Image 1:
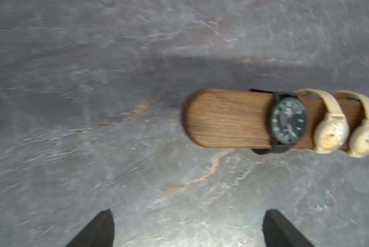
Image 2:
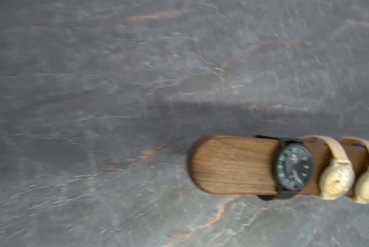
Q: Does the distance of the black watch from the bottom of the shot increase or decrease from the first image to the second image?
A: decrease
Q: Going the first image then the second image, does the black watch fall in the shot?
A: yes
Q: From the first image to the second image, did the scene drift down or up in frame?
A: down
